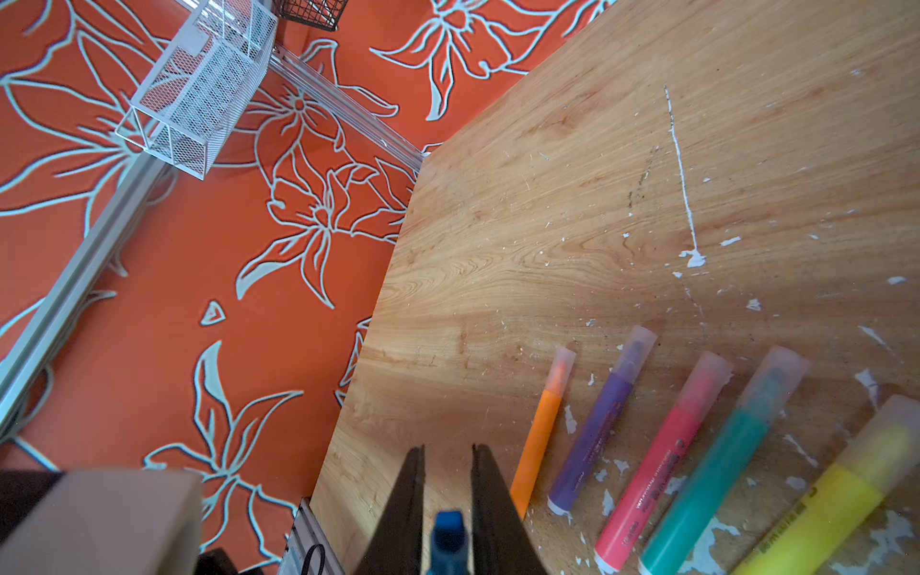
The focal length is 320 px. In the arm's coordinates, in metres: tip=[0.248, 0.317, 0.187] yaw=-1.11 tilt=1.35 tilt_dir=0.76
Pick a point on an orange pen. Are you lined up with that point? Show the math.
Orange pen: pixel (540, 448)
Spot straight below the gripper: (691, 513)
Offset right in the image ≈ -0.088 m
Offset up in the image ≈ 0.049 m
Image right, in the arm's axes = (cos(yaw), sin(yaw)) = (cos(-1.11), sin(-1.11)) = (0.445, -0.896)
Image up, in the arm's axes = (-sin(yaw), cos(yaw)) = (0.896, 0.445)
Move = offset right * image right + offset up * image up = -0.088 * (0.445, -0.896) + 0.049 * (0.896, 0.445) = (0.005, 0.101) m
Target = tip + move = (0.248, 0.317) + (0.005, 0.101) = (0.253, 0.418) m
Distance to move = sqrt(0.005^2 + 0.101^2) = 0.101 m
Lined up (within 0.02 m)? 0.101 >= 0.02, so no
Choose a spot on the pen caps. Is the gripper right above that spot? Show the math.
Pen caps: pixel (562, 368)
Spot straight below the gripper: (691, 513)
Offset right in the image ≈ -0.050 m
Offset up in the image ≈ 0.097 m
Image right, in the arm's axes = (cos(yaw), sin(yaw)) = (cos(-1.11), sin(-1.11)) = (0.445, -0.896)
Image up, in the arm's axes = (-sin(yaw), cos(yaw)) = (0.896, 0.445)
Move = offset right * image right + offset up * image up = -0.050 * (0.445, -0.896) + 0.097 * (0.896, 0.445) = (0.065, 0.088) m
Target = tip + move = (0.248, 0.317) + (0.065, 0.088) = (0.313, 0.405) m
Distance to move = sqrt(0.065^2 + 0.088^2) = 0.109 m
Lined up (within 0.02 m)? 0.109 >= 0.02, so no
